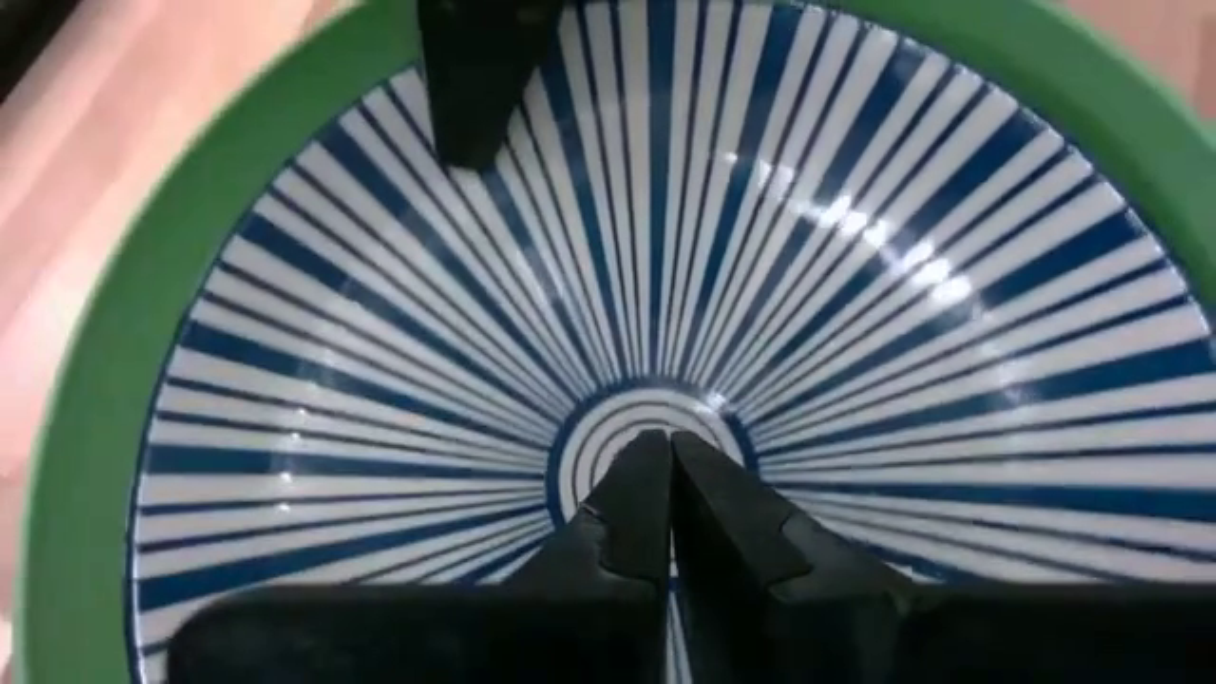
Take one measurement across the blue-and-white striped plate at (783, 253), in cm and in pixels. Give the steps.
Physical size: about 21.3 cm
Edges: (167, 363), (1171, 264)
Size in pixels = sqrt((1171 - 167)^2 + (363 - 264)^2) = 1009 px
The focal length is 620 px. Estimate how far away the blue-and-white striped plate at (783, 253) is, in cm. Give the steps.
Distance = focal length * physical size / size in pixels = 620 * 21.3 / 1009 = 13.1 cm
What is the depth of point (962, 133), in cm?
13.3
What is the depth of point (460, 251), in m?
0.152
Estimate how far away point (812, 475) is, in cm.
13.2
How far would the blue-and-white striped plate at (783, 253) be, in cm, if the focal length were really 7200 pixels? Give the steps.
Distance = focal length * physical size / size in pixels = 7200 * 21.3 / 1009 = 152.0 cm
